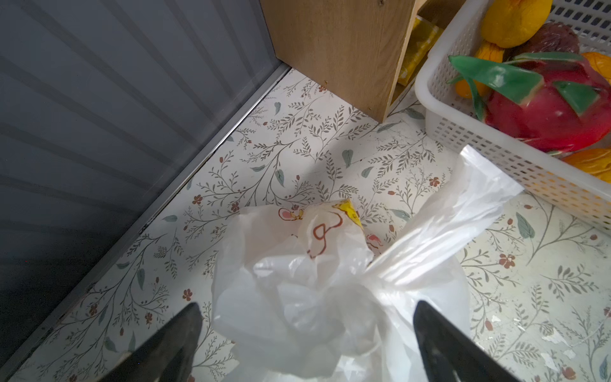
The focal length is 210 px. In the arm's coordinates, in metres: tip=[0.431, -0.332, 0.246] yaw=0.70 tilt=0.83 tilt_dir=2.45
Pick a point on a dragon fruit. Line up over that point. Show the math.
Dragon fruit: pixel (545, 112)
Where the gripper would land: (335, 287)
Gap right in the image ≈ 0.249 m
Gap up in the image ≈ 0.172 m
Image right, in the arm's axes = (cos(yaw), sin(yaw)) = (cos(0.70), sin(0.70)) = (0.765, 0.644)
Image up, in the arm's axes = (-sin(yaw), cos(yaw)) = (-0.644, 0.765)
Move = gap right · image right + gap up · image up = 0.249 · (0.765, 0.644) + 0.172 · (-0.644, 0.765) = (0.080, 0.292) m
Goal = tip + move = (0.431, -0.332) + (0.080, 0.292) = (0.511, -0.040) m
Distance to move = √(0.080² + 0.292²) = 0.303 m
Lined up to begin with (within 0.02 m)? 0.303 ≥ 0.02, so no
